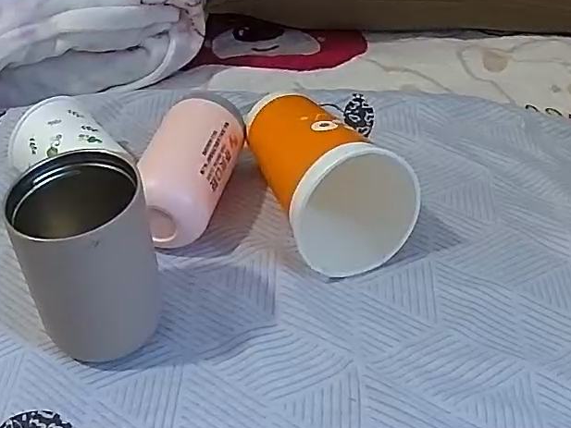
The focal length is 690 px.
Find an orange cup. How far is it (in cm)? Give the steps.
Position in the image: (352, 201)
Edges: (279, 201), (388, 150)
Size in the image = sqrt((388 - 279)**2 + (201 - 150)**2) = 120 px
True size ~ 7.3 cm
Depth = focal length * true size / size in the image = 690 * 7.3 / 120 = 42.0 cm
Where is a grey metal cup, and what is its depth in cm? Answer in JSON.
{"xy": [74, 213], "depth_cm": 35.7}
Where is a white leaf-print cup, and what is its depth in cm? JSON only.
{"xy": [59, 125], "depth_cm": 44.9}
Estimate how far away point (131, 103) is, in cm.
55.2
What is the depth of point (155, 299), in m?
0.374
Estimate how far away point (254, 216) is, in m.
0.473
